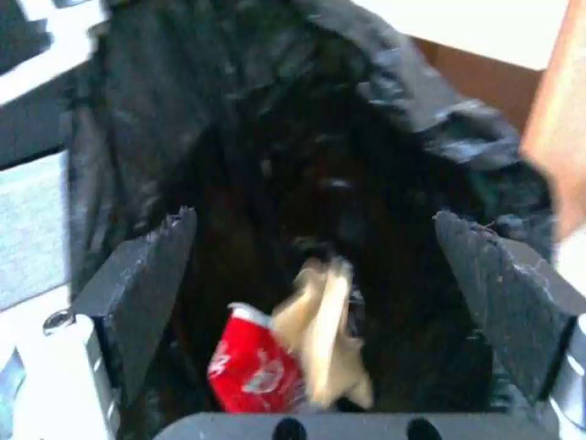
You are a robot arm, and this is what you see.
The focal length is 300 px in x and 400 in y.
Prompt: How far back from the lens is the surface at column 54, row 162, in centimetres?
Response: 50.5 cm

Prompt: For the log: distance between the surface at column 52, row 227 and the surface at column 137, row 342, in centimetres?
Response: 59.6 cm

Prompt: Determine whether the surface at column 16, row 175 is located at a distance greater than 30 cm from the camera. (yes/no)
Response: yes

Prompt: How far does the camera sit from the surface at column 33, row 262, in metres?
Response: 0.539 m

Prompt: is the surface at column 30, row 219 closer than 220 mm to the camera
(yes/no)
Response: no

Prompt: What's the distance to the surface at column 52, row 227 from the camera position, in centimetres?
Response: 53.2 cm

